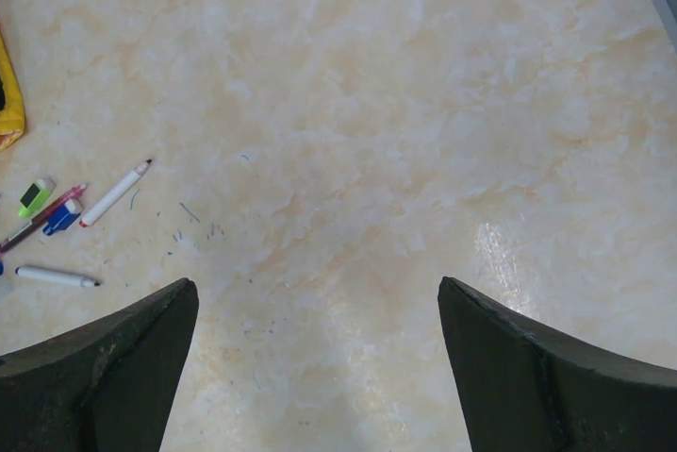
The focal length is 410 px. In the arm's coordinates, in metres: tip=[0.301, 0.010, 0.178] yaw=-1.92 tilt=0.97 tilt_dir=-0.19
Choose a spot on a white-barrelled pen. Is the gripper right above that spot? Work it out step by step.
White-barrelled pen: at (26, 271)
Spot straight below the gripper: (370, 274)
Error right in the picture ≈ -0.309 m
Error up in the picture ≈ -0.002 m
Picture right, in the arm's axes = (cos(yaw), sin(yaw)) = (cos(-1.92), sin(-1.92)) = (-0.342, -0.940)
Picture up, in the arm's axes = (-sin(yaw), cos(yaw)) = (0.940, -0.342)
Move = error right * picture right + error up * picture up = -0.309 * (-0.342, -0.940) + (-0.002) * (0.940, -0.342) = (0.104, 0.291) m
New position = tip + move = (0.301, 0.010) + (0.104, 0.291) = (0.405, 0.301) m
Length of the move = sqrt(0.104^2 + 0.291^2) = 0.309 m
Lined up (within 0.02 m)? 0.309 >= 0.02, so no
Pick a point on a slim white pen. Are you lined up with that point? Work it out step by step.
Slim white pen: at (109, 198)
Spot straight below the gripper: (370, 274)
Error right in the picture ≈ -0.222 m
Error up in the picture ≈ 0.062 m
Picture right, in the arm's axes = (cos(yaw), sin(yaw)) = (cos(-1.92), sin(-1.92)) = (-0.342, -0.940)
Picture up, in the arm's axes = (-sin(yaw), cos(yaw)) = (0.940, -0.342)
Move = error right * picture right + error up * picture up = -0.222 * (-0.342, -0.940) + 0.062 * (0.940, -0.342) = (0.134, 0.187) m
New position = tip + move = (0.301, 0.010) + (0.134, 0.187) = (0.435, 0.197) m
Length of the move = sqrt(0.134^2 + 0.187^2) = 0.230 m
Lined up (within 0.02 m)? 0.230 >= 0.02, so no
